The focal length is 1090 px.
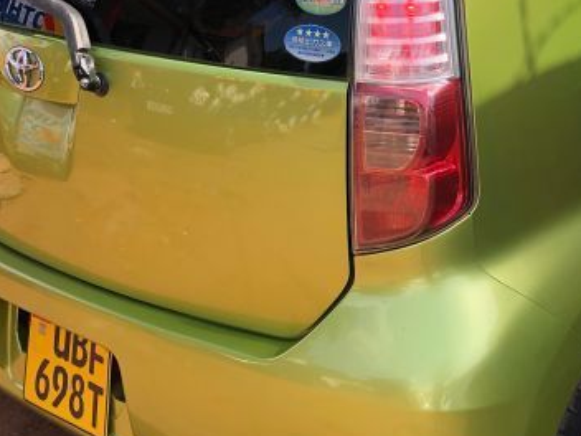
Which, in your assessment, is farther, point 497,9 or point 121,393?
point 121,393

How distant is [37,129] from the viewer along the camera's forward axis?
2.11m

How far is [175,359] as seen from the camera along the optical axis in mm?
1941

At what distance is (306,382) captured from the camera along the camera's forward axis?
70.2 inches

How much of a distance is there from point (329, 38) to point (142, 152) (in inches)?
16.4

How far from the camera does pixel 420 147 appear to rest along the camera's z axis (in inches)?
66.7

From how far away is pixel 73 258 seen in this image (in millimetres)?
2144

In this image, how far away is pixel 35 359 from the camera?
7.36 ft

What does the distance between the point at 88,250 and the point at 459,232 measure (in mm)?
757

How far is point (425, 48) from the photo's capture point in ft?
5.49

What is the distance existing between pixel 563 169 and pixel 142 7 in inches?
31.0

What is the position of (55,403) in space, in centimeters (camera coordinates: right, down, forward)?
(-45, 36, 221)

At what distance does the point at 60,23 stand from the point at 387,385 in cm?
89

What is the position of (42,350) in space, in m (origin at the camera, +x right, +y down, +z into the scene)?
(-0.48, 0.26, 2.22)

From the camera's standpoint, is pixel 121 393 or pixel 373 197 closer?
pixel 373 197

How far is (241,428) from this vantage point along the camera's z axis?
188cm

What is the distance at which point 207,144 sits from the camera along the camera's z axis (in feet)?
6.03

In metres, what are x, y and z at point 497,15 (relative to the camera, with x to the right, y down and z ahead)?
(0.33, -0.32, 1.71)

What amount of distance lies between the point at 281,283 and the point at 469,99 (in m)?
0.44

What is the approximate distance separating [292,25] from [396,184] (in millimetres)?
310
